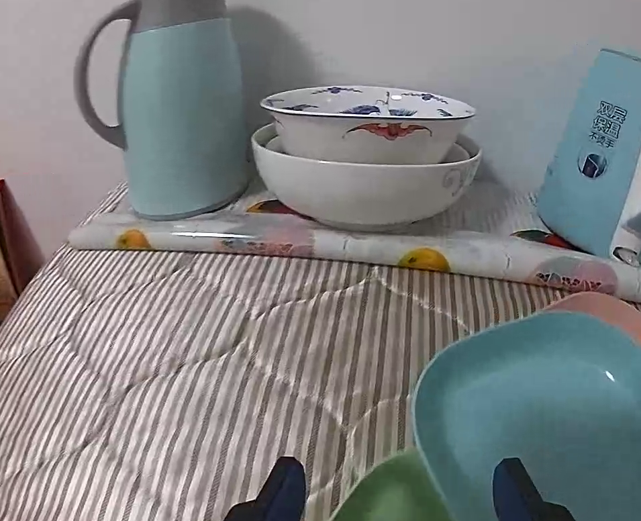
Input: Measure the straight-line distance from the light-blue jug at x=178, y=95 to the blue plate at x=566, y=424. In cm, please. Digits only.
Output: 36.7
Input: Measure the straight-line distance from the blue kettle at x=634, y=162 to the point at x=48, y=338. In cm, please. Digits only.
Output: 49.1
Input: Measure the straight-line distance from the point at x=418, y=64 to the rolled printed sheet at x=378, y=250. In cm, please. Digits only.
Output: 23.3
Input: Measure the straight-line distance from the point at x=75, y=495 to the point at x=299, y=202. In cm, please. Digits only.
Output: 24.8
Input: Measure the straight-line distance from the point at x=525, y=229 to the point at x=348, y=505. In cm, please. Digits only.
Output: 32.1
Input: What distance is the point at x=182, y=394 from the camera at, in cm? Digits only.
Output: 23.2
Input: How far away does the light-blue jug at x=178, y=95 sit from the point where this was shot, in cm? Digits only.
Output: 32.4
